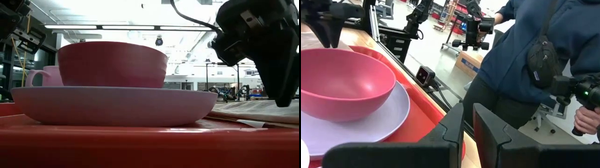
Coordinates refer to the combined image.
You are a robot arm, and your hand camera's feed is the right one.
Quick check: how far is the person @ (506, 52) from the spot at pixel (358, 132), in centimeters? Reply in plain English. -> About 51.7 cm.
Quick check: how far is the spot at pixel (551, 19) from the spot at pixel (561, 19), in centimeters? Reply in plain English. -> About 2.8 cm.
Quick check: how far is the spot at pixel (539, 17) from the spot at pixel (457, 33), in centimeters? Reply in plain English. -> About 410.5 cm.
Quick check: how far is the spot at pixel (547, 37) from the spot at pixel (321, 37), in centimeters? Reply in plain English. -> About 63.4 cm.
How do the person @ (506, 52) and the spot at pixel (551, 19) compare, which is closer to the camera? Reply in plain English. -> The spot at pixel (551, 19) is in front.
